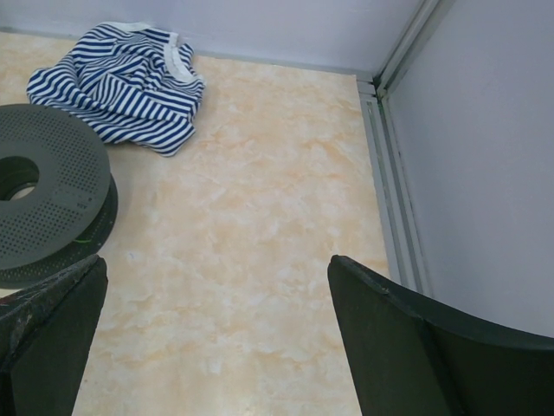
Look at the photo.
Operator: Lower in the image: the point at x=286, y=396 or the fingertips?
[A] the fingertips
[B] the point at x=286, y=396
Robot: [B] the point at x=286, y=396
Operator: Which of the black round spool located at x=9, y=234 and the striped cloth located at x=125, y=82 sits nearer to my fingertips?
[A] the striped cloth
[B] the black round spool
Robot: [B] the black round spool
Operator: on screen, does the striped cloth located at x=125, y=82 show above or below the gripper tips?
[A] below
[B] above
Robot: [B] above
